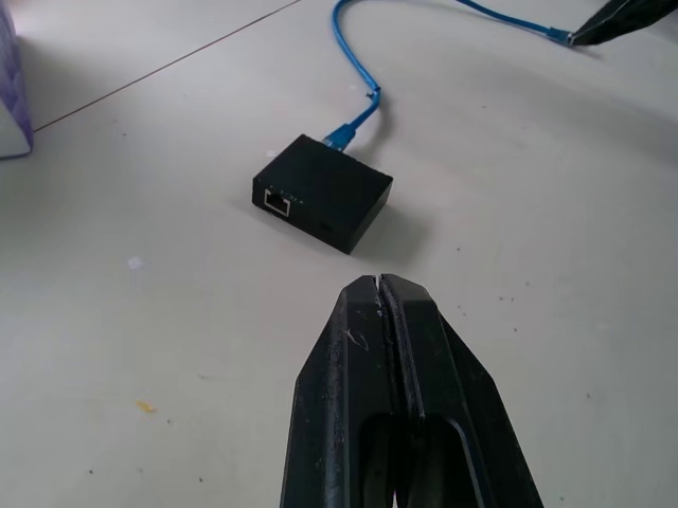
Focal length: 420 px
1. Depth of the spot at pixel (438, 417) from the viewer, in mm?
Roughly 58 mm.
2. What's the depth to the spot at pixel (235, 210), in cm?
I'd estimate 20.7 cm.
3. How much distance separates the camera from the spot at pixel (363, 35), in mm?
Somewhere near 332 mm.
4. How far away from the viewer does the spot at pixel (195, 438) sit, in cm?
It's roughly 14.3 cm from the lens.
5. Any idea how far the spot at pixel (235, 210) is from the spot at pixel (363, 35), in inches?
Around 8.3 in, point to point.
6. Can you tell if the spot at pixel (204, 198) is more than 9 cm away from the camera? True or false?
True.
